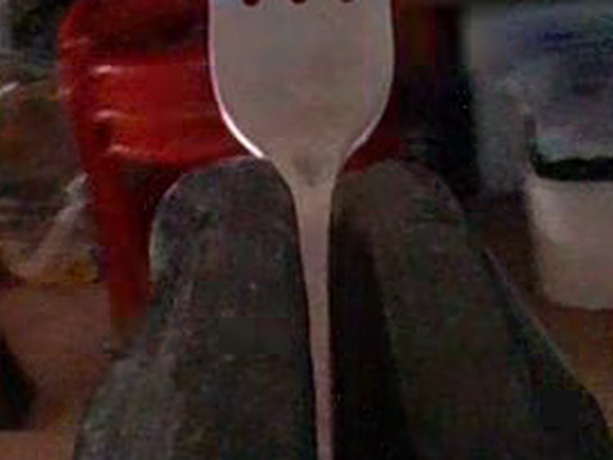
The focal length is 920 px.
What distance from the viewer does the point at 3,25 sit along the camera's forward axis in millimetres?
1078

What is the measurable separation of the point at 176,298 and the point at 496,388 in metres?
0.025

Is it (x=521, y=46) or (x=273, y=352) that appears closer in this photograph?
(x=273, y=352)

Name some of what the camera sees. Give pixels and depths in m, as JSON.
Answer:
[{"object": "fork", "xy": [303, 66], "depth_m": 0.111}]

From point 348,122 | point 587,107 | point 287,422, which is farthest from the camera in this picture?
point 587,107

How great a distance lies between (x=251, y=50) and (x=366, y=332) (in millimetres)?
52

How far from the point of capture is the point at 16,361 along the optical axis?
1.093 m

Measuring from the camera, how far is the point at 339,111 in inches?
4.25

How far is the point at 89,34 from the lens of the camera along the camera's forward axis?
0.859 m

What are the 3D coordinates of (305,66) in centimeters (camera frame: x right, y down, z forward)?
(0.0, -2.0, 11.1)

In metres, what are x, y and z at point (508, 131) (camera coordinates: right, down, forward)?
(0.253, -0.126, 1.183)

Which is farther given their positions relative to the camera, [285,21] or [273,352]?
[285,21]

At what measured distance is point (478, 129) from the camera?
1.201m

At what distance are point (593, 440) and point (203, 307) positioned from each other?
0.029m

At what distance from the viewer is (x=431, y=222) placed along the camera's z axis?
0.082m

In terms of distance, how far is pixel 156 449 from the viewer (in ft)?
0.197

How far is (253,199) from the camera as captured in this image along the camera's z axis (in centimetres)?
8.6
